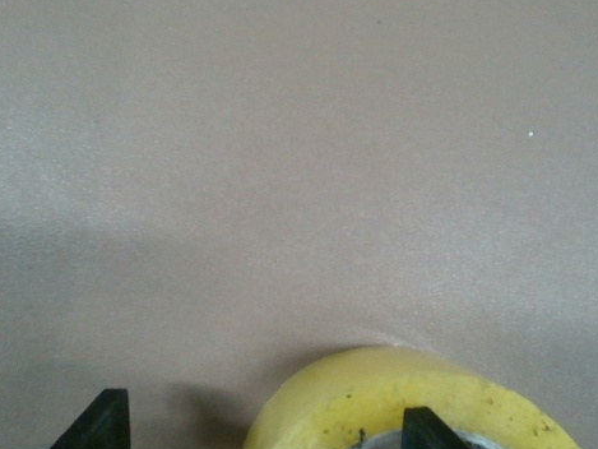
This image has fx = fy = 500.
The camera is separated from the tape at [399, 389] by 132 millimetres.
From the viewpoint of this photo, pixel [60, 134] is 178 millimetres away.
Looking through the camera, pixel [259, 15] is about 187 millimetres away.
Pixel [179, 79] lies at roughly 183 millimetres from the camera.
